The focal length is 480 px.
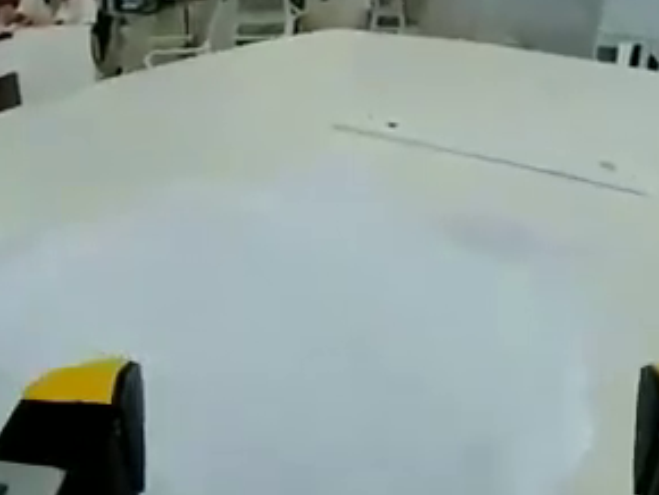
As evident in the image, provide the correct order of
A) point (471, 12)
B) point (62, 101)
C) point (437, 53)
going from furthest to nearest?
1. point (471, 12)
2. point (437, 53)
3. point (62, 101)

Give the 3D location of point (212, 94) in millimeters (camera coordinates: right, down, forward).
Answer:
(-150, -186, 564)

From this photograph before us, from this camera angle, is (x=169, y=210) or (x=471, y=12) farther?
(x=471, y=12)

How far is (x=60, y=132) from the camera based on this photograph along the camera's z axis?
1.510 feet

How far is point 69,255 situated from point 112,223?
42 millimetres

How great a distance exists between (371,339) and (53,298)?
0.540ft

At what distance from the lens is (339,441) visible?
159 mm

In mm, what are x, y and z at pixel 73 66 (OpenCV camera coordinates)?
(-1190, -749, 1839)

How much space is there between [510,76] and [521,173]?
1.219 feet

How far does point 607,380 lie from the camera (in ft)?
0.547

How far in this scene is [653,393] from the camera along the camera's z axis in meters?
0.085

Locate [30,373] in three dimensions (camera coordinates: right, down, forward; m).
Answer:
(-0.132, 0.061, 0.177)

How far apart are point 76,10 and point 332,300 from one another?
9.105ft

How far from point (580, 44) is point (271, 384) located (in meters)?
0.964

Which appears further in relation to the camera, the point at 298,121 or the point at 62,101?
the point at 62,101

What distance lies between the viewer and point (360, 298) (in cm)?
22.8

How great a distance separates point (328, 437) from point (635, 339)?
0.461ft

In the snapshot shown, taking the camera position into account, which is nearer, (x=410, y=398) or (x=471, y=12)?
(x=410, y=398)

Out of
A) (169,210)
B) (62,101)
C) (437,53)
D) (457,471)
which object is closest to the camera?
(457,471)

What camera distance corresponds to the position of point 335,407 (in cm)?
17.3

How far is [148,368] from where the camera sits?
0.188 metres

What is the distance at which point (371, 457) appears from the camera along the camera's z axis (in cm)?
15.3

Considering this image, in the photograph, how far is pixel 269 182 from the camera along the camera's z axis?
0.342 m
